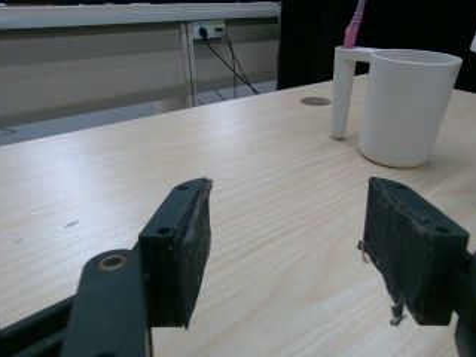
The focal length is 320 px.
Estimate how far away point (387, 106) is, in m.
0.284
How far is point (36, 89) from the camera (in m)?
1.239
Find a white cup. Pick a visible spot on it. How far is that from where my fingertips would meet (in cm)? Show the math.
Where the fingertips would meet: at (290, 200), depth ≈ 11.4 cm
White cup: at (412, 75), depth ≈ 26.1 cm
Forward = object depth - fingertip depth = 26.1 - 11.4 = 14.7 cm
Right of the fingertips ≈ 11.2 cm
Down from the fingertips ≈ -9.2 cm
Total distance = √(forward² + right² + down²) = √(14.7² + 11.2² + (-9.2)²) = 20.6 cm
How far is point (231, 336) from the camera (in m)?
0.160
